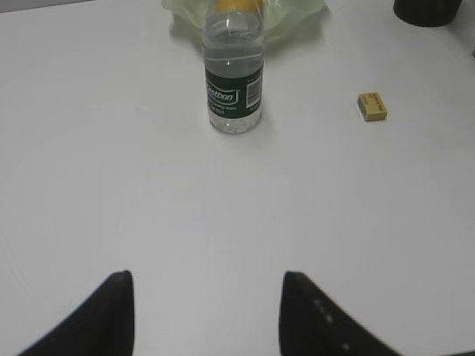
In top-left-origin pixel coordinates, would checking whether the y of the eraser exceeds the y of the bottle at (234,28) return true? yes
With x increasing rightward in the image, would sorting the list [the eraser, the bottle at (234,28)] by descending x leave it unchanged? yes
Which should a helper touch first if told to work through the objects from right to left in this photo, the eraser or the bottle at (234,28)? the eraser
